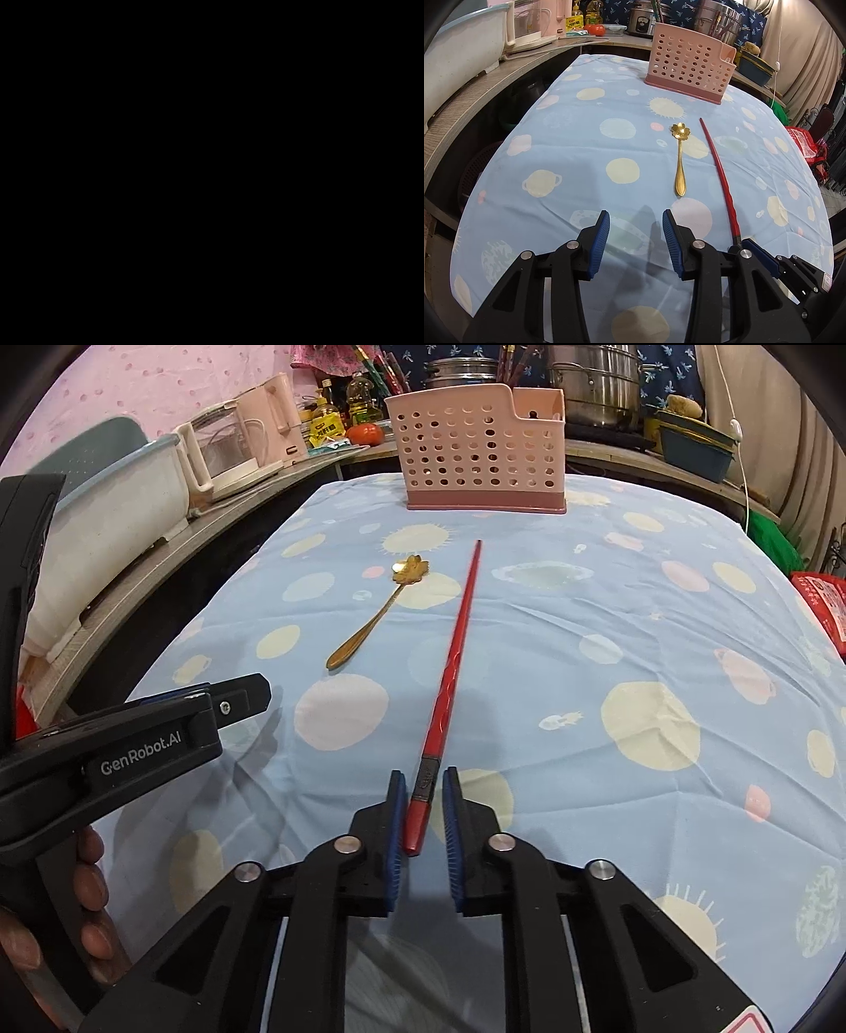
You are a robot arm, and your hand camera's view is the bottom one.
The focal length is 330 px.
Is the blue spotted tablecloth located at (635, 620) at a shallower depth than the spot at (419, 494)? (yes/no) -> Yes
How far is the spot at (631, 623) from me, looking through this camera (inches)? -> 6.6 in
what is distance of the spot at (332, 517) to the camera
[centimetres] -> 38.2 cm
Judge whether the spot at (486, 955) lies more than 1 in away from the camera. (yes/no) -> Yes
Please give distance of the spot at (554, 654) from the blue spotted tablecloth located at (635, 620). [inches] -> 2.6 in
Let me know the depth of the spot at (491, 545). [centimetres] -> 24.9 cm
